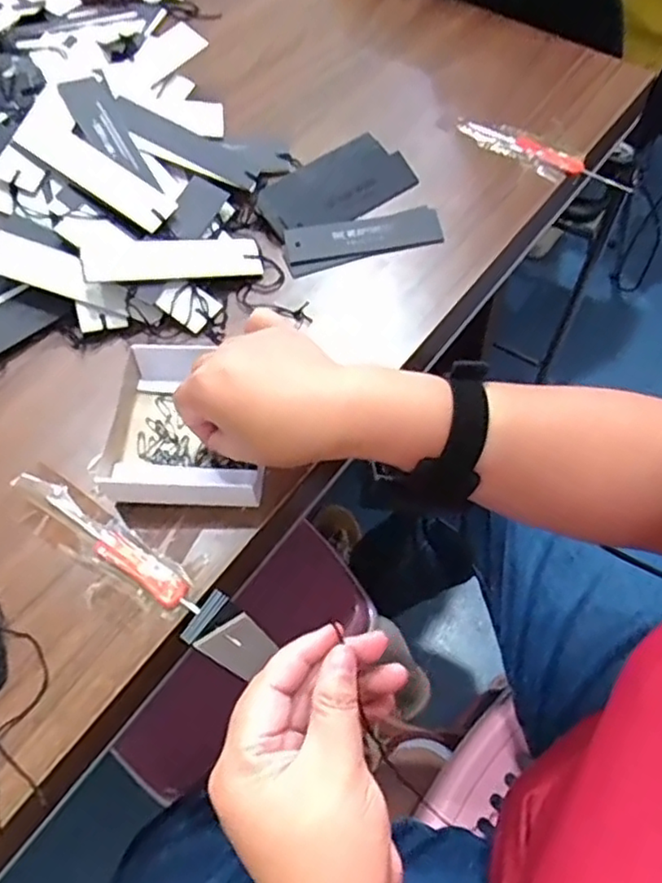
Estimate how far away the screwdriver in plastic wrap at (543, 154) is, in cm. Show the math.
Edges: (467, 120), (627, 193)
True size ≈ 15.6 cm
Size in the image = √((627 - 467)² + (193 - 120)²) = 176 px
Focal length ≈ 660 px
Distance from the camera = focal length · true size / size in the image = 660 · 15.6 / 176 = 58.5 cm
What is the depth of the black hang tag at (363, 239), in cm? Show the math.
Edges: (284, 250), (440, 223)
True size ≈ 12.9 cm
Size in the image = √((440 - 284)² + (250 - 223)²) = 158 px
Distance from the camera = focal length · true size / size in the image = 660 · 12.9 / 158 = 53.9 cm
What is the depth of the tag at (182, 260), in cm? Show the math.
Edges: (82, 263), (259, 256)
True size ≈ 13.3 cm
Size in the image = √((259 - 82)² + (263 - 256)²) = 177 px
Distance from the camera = focal length · true size / size in the image = 660 · 13.3 / 177 = 49.6 cm
